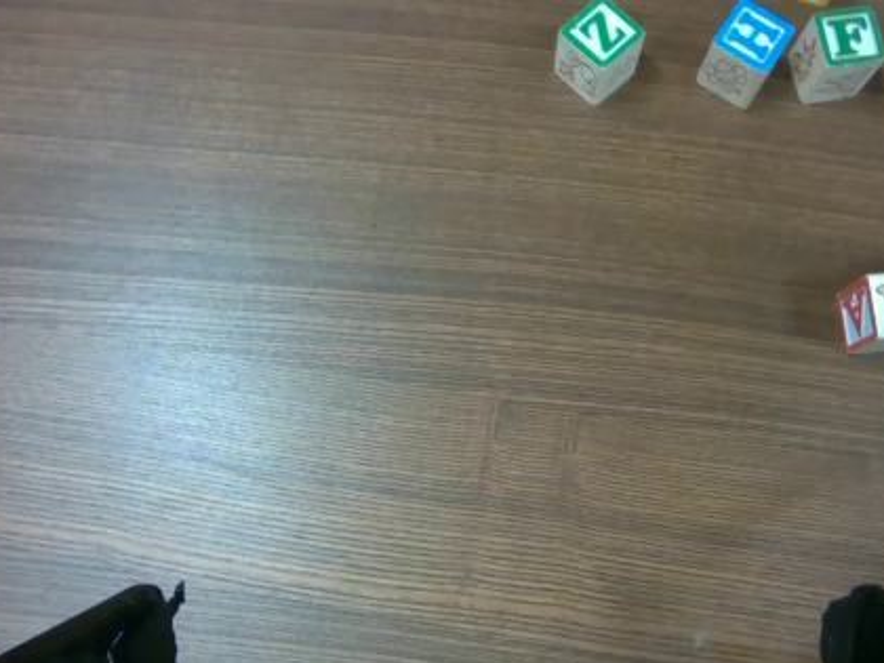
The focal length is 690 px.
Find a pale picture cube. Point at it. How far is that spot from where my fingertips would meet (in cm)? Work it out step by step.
Where the fingertips would meet: at (507, 622), depth ≈ 9.5 cm
Pale picture cube: at (756, 32), depth ≈ 32.1 cm
Ahead = object depth - fingertip depth = 32.1 - 9.5 = 22.6 cm
Right of the fingertips ≈ 11.6 cm
Down from the fingertips ≈ -19.8 cm
Straight-line distance = √(ahead² + right² + down²) = √(22.6² + 11.6² + (-19.8)²) = 32.2 cm
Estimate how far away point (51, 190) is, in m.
0.337
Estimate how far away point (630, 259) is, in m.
0.330
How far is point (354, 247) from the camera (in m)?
0.331
